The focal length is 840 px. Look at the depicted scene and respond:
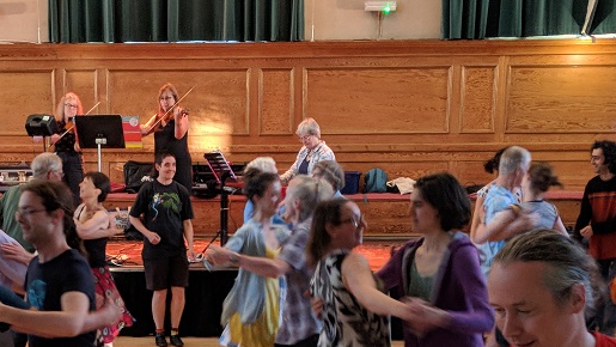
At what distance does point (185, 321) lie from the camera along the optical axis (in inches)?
264

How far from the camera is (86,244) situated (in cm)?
472

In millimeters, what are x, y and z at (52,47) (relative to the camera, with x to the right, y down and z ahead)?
(-3062, -1496, 9950)

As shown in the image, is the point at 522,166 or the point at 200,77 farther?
the point at 200,77

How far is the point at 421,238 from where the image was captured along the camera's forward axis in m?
2.98

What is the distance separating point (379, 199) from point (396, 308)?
663 cm

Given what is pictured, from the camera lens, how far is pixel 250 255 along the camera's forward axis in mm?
4067

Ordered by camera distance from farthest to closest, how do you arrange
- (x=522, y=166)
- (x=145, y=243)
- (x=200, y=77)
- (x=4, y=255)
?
(x=200, y=77) → (x=145, y=243) → (x=522, y=166) → (x=4, y=255)

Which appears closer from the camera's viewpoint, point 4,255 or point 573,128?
point 4,255

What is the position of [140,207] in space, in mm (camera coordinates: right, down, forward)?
(-1222, 250, 6022)

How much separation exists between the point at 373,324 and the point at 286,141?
7235 millimetres

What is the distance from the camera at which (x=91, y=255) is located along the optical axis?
4.55 metres

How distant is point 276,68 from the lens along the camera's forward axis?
10.1m

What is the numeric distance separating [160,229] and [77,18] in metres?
4.93

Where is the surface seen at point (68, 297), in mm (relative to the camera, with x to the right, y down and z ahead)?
(-766, 395, 2603)

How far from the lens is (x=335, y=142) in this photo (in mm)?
10170

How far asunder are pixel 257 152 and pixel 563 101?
3.60 m

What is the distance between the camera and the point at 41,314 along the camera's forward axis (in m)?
2.53

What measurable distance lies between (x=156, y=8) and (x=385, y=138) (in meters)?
3.12

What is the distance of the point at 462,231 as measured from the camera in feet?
9.90

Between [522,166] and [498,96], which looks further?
[498,96]

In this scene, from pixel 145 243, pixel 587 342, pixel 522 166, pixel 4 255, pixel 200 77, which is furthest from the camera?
pixel 200 77

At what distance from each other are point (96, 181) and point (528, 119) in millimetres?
6306
